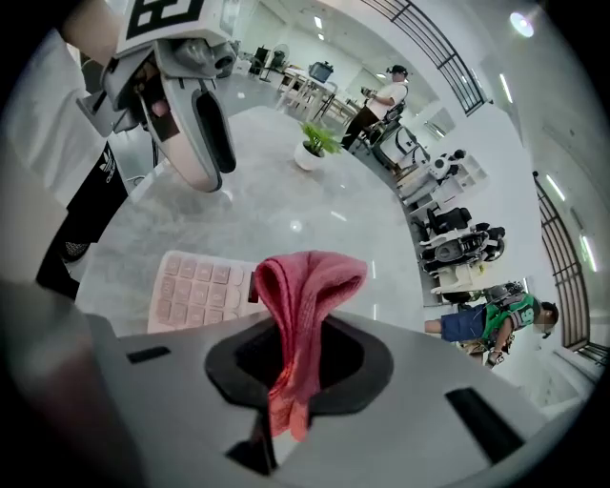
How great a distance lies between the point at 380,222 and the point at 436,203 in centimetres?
338.3

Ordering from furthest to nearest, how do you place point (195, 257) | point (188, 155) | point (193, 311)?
point (195, 257) → point (193, 311) → point (188, 155)

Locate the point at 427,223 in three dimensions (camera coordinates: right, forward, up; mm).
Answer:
(2785, 2657, 325)

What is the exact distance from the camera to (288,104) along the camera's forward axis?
2.24 meters

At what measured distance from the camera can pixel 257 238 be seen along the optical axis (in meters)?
0.19

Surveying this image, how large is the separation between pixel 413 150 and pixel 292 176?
13.877ft

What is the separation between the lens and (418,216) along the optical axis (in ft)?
9.22

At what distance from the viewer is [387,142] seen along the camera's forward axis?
111.14 inches

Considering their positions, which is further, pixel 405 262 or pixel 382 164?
pixel 382 164

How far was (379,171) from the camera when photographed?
287.6 cm

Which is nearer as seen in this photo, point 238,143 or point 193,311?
point 193,311

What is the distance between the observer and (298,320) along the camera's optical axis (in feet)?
0.26

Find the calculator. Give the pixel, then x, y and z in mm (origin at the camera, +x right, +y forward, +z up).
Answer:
(197, 290), at (-100, 114, -49)

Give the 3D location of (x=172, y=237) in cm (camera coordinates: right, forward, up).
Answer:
(-15.1, 13.3, 0.0)

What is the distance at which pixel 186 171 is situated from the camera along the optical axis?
90 mm

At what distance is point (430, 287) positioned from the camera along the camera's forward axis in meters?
2.04

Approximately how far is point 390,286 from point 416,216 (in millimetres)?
3569

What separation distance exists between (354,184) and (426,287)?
8.866 feet

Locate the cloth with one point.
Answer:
[308, 285]
